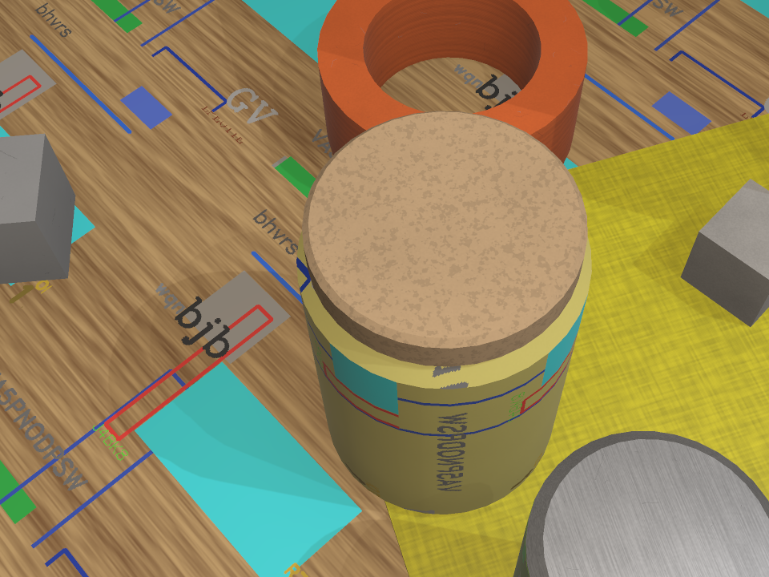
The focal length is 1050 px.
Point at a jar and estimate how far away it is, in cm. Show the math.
Pixel: (443, 304)
Edges: (299, 288), (577, 334)
Apparent size = √((577 - 299)² + (334 - 288)²) = 282 px
Actual size ≈ 8.3 cm
Depth = focal length × actual size / apparent size = 1050 × 8.3 / 282 = 30.9 cm
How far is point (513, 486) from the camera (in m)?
0.386
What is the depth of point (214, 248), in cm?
46.0
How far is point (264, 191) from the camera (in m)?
0.474
